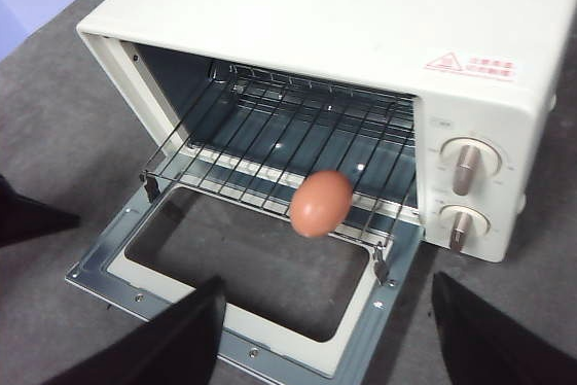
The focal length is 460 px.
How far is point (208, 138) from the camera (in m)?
0.52
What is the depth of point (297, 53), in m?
0.31
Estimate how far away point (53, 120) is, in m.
0.65
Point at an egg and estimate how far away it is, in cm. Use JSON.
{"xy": [321, 204], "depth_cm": 35.7}
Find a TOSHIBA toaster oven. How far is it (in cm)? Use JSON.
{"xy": [387, 61], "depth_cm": 28.5}
